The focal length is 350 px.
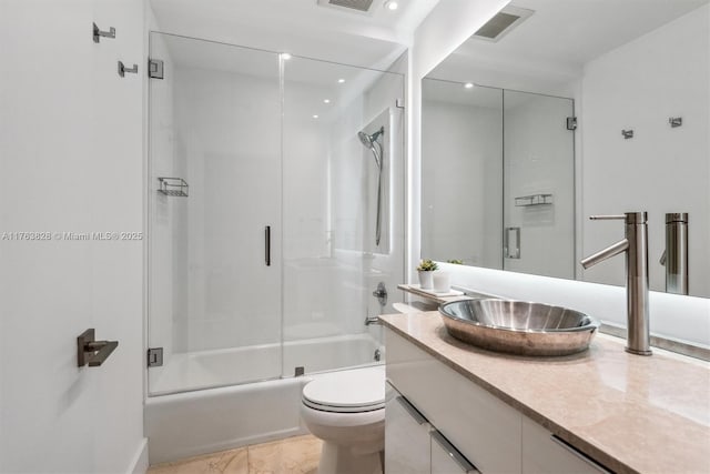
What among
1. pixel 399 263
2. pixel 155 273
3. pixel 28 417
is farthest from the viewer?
pixel 399 263

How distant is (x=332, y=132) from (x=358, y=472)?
7.13ft

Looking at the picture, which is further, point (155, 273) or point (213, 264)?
point (213, 264)

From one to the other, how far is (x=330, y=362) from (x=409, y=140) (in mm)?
1676

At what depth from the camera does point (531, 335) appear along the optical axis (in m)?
0.85

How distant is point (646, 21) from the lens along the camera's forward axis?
103cm

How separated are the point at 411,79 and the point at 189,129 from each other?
5.11 ft

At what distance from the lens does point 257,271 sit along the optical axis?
2664 millimetres

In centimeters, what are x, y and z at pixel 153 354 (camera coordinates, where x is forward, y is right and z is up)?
(204, -116, -68)

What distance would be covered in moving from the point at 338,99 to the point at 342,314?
1.65 metres

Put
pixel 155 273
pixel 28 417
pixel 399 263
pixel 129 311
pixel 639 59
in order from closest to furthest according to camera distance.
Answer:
1. pixel 28 417
2. pixel 639 59
3. pixel 129 311
4. pixel 155 273
5. pixel 399 263

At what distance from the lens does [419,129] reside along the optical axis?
2.29 meters

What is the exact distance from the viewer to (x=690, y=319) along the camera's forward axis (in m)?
0.93

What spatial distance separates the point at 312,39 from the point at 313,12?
18cm

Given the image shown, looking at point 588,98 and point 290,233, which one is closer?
point 588,98

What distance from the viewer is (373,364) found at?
253cm

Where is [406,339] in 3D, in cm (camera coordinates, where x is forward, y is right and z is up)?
(110, 16, -32)

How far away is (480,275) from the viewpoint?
1.75 m

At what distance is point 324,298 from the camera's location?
8.92 ft

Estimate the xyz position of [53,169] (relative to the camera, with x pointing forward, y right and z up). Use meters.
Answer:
(0.85, -0.73, 0.16)

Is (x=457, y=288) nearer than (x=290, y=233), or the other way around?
(x=457, y=288)

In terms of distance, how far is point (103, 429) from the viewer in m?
1.31

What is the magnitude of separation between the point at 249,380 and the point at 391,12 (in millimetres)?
2408
